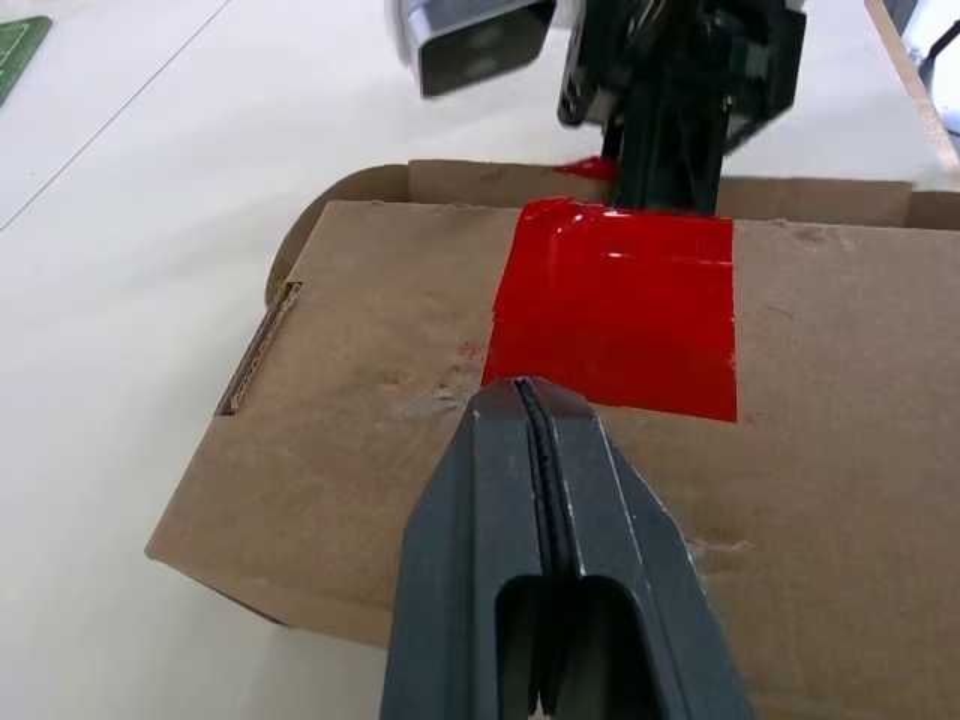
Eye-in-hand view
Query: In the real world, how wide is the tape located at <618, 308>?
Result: approx. 47 millimetres
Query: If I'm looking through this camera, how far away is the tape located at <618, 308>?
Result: approx. 117 millimetres
